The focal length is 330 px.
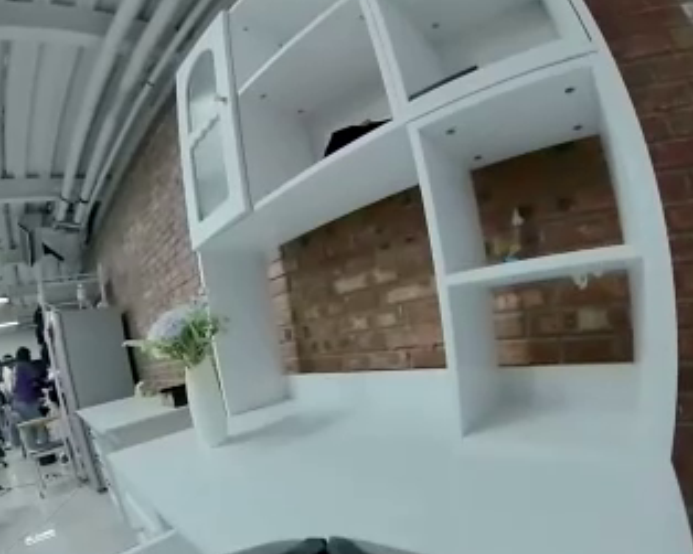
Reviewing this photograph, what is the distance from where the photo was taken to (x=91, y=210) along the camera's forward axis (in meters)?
2.89

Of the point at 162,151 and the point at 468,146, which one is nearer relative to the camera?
the point at 468,146

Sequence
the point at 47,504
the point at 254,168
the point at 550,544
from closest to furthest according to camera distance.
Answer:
the point at 550,544, the point at 254,168, the point at 47,504

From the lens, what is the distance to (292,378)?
1.01 metres

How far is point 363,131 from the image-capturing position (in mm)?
592

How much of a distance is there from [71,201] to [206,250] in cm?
241.9

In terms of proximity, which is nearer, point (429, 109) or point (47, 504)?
point (429, 109)

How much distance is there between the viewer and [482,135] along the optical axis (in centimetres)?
53.1

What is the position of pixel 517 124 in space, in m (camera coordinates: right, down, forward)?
(0.261, -0.246, 0.500)

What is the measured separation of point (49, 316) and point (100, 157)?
1.31 metres

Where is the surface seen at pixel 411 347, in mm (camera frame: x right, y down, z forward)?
(166, 173, 822)

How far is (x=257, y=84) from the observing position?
0.77m

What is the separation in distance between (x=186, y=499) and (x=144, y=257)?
207.0 centimetres

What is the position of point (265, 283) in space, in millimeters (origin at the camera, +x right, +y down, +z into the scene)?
(-258, 16, 1070)

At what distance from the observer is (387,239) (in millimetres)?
876

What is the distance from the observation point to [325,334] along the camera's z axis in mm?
1012

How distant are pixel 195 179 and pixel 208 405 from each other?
638 millimetres

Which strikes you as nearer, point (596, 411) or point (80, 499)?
point (596, 411)

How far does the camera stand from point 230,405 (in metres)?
0.87

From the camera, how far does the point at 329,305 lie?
1.00m

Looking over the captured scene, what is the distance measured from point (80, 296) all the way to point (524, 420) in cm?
287.1

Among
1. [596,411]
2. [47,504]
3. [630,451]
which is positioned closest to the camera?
[630,451]

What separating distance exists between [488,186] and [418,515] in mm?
659
